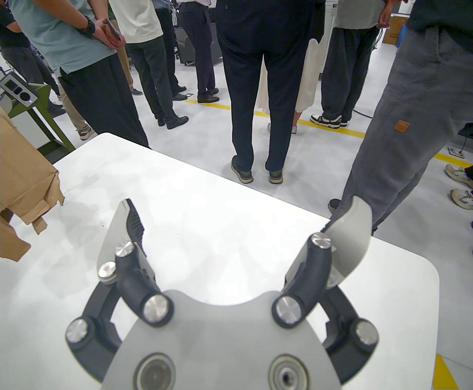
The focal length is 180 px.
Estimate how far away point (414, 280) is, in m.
0.255
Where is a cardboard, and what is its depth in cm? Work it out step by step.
Position in the image: (398, 20)
Edge pixels: (390, 43), (401, 14)
Size in pixels = sqrt((401 - 390)**2 + (43 - 14)**2) = 31 px
True size ~ 60.1 cm
Distance from the camera = focal length * true size / size in pixels = 180 * 60.1 / 31 = 349.0 cm
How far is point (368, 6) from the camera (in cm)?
96.1
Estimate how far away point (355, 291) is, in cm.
25.8
